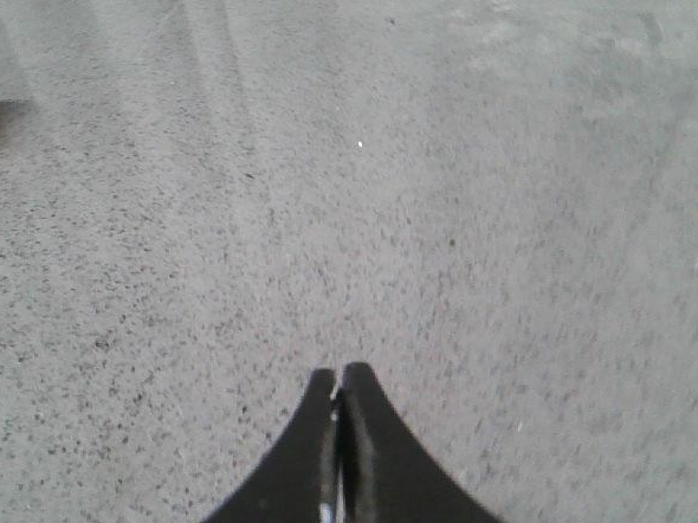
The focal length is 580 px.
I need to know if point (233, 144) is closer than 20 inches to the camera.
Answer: Yes.
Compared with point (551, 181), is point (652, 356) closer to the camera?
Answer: Yes.
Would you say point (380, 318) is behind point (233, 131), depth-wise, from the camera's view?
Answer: No.
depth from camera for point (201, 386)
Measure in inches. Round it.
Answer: 9
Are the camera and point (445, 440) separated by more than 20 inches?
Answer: No.
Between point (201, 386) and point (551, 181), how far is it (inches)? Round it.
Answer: 9
